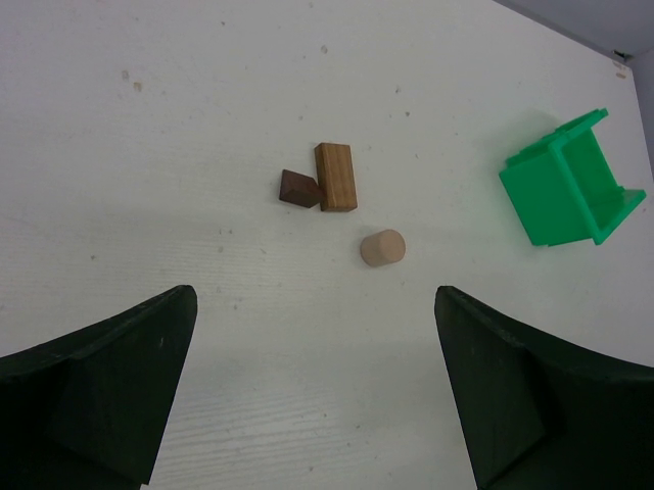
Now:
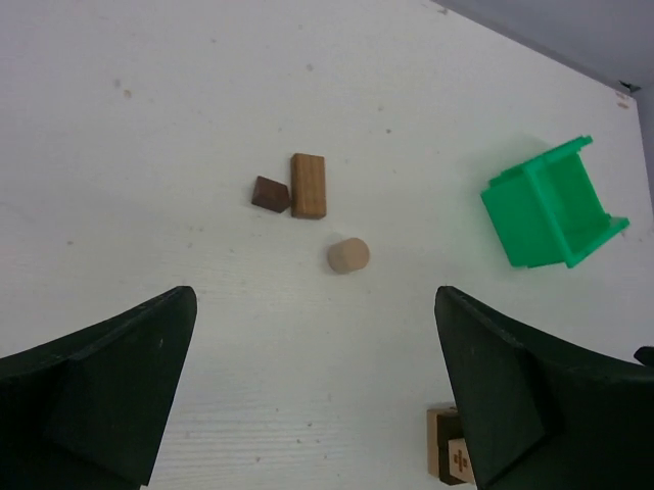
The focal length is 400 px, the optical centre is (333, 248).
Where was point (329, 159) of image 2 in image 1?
[354, 147]
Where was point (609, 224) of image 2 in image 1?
[623, 197]
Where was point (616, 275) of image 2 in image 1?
[626, 246]
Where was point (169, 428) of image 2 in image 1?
[219, 447]
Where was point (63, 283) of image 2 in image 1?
[91, 302]
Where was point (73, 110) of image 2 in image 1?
[80, 108]
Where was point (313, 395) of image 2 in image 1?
[358, 396]
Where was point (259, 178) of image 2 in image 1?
[284, 171]
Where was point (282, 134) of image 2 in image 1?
[303, 122]
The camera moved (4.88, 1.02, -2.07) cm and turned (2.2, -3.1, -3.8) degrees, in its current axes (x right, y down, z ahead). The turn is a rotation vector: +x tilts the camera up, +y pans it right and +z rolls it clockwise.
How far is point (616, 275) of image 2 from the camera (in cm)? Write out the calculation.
In image 1: (626, 246)
Lens distortion: small
With the camera's turn undone = (626, 246) rotated by (-2.2, 3.1, 3.8) degrees = (660, 283)
Parallax in x = 660 - 616 = 44 px
Pixels from centre = 660 - 333 = 327 px
Depth = (focal length · move right - pixels from centre · move ahead) / parallax = (400 · 4.88 - 327 · (-2.07)) / 44 = (1952 - (-676.89)) / 44 = 2628.89 / 44 = 59.7 cm
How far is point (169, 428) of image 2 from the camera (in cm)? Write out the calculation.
In image 1: (219, 447)
Lens distortion: small
With the camera's turn undone = (219, 447) rotated by (-2.2, 3.1, 3.8) degrees = (227, 456)
Parallax in x = 227 - 169 = 58 px
Pixels from centre = 227 - 333 = -106 px
Depth = (focal length · move right - pixels from centre · move ahead) / parallax = (400 · 4.88 - (-106) · (-2.07)) / 58 = (1952 - 219.42) / 58 = 1732.58 / 58 = 29.9 cm
